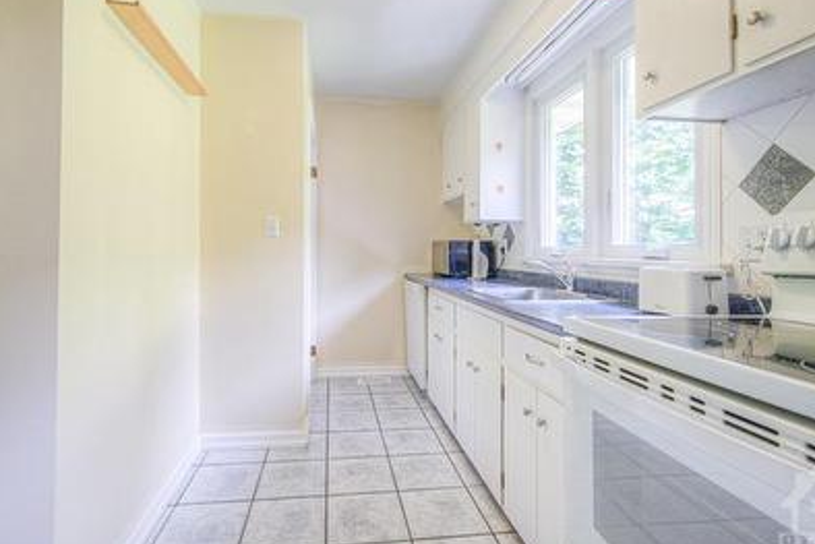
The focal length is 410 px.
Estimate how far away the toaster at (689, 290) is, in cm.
125.5
